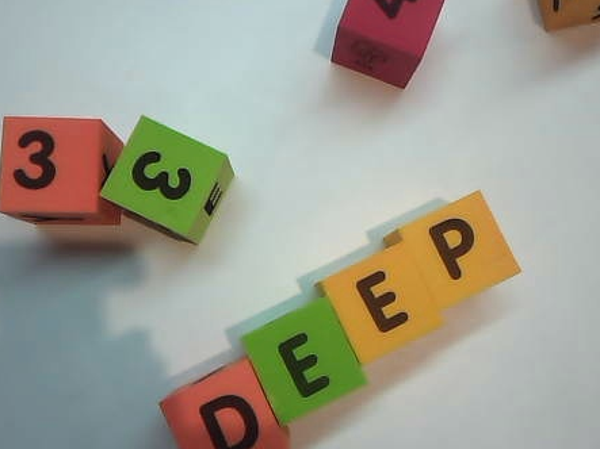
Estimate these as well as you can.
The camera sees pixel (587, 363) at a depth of 0.371 m.
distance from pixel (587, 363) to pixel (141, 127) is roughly 0.295 m
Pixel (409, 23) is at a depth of 0.342 m.
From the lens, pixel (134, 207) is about 0.324 m away.
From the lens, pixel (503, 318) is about 0.373 m away.
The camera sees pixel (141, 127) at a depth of 0.329 m.
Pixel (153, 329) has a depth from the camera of 0.366 m.
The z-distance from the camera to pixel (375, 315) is 0.321 m.
